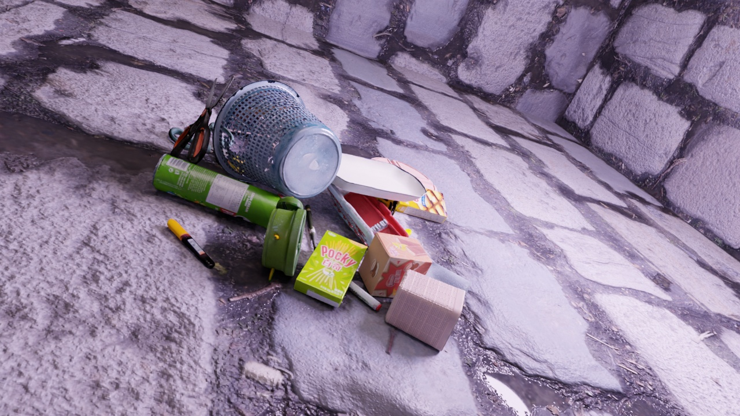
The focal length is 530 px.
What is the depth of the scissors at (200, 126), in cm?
106.6
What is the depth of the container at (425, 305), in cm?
92.3
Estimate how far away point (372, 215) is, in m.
1.085
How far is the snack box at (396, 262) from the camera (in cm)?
99.4
